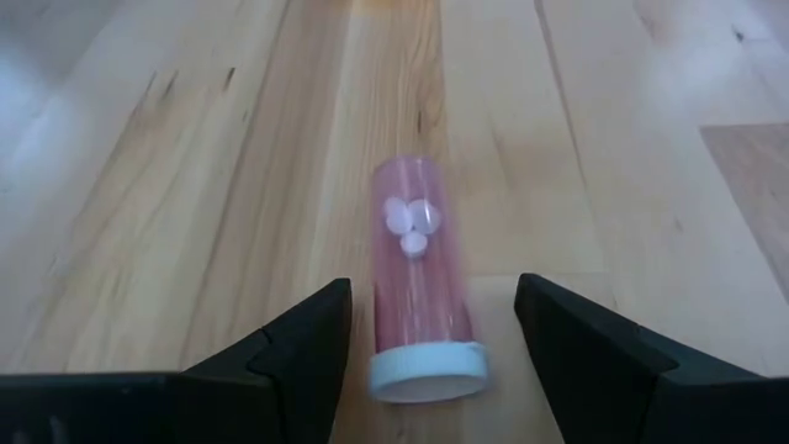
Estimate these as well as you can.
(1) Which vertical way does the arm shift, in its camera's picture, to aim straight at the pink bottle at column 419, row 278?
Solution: up
